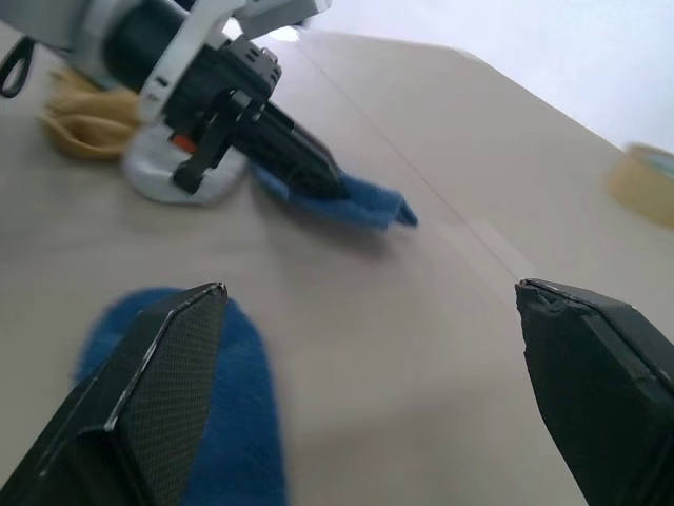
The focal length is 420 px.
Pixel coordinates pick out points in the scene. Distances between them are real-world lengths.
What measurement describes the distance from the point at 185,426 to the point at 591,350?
72 millimetres

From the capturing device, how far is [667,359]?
2.42 inches

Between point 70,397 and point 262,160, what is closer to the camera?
point 70,397

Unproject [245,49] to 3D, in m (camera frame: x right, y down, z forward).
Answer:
(-0.044, -0.104, 0.211)

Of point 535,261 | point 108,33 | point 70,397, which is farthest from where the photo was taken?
point 535,261

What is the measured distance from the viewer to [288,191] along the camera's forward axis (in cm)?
25.2

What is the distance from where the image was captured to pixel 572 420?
0.244 feet

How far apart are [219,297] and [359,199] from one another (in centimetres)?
17.0

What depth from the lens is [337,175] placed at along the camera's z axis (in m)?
0.248

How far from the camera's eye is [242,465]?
0.503ft

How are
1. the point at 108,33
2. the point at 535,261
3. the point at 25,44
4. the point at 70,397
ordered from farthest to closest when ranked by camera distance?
the point at 535,261 > the point at 25,44 > the point at 108,33 > the point at 70,397

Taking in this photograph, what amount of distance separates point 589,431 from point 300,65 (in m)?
0.534

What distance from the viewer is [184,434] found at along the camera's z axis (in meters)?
0.074

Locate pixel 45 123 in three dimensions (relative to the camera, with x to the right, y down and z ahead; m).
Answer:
(-0.194, -0.087, 0.277)

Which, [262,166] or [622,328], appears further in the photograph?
[262,166]

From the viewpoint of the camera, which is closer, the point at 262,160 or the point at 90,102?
the point at 262,160

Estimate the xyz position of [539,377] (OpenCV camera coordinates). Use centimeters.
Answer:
(4.4, 2.6, 8.6)

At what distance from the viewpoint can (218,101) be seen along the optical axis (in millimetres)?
210

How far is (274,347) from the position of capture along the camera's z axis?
0.677 ft

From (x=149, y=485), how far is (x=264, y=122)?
0.627 feet

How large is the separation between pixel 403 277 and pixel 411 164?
0.160 metres

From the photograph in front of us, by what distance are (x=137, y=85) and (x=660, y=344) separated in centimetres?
23.5

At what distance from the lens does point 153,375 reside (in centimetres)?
6.4
